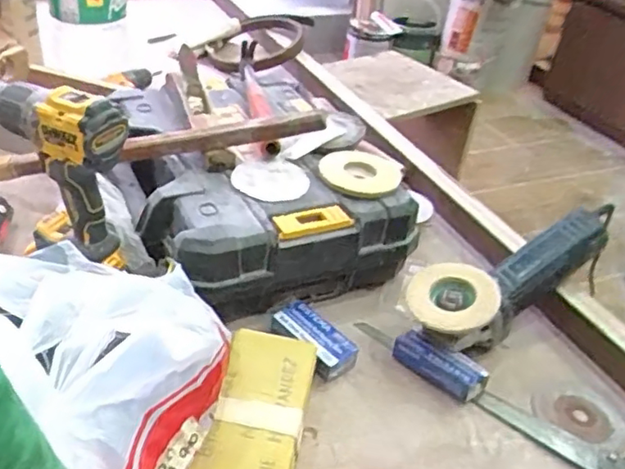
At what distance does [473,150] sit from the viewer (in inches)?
81.97

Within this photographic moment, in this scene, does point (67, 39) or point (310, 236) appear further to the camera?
point (67, 39)

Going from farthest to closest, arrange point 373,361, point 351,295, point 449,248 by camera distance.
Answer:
1. point 449,248
2. point 351,295
3. point 373,361

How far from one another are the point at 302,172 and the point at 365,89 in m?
0.834

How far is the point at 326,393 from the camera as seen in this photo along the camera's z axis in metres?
0.669

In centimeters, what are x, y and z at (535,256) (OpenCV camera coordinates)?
(27.7, 2.7, 79.6)

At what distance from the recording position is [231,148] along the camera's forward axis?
0.781 m

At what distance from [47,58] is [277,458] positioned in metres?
1.027

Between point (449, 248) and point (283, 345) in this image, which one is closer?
point (283, 345)

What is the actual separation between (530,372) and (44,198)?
71.3 cm

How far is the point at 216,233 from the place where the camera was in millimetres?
681

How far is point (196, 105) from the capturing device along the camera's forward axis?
0.861 m

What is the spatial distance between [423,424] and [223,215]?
12.34 inches

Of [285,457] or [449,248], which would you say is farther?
[449,248]

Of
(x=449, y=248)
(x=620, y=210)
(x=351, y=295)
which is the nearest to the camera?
(x=351, y=295)

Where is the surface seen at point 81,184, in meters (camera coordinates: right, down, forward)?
(-0.245, -0.053, 0.645)

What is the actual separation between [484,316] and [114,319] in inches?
14.86

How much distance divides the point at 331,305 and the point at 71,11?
0.795 m

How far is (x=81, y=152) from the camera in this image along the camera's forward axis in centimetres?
59.8

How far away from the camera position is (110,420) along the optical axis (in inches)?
17.87

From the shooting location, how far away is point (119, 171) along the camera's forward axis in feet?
2.698

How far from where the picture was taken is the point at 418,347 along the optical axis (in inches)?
27.67

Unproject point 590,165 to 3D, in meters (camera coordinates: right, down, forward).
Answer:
(0.920, -0.230, 2.131)
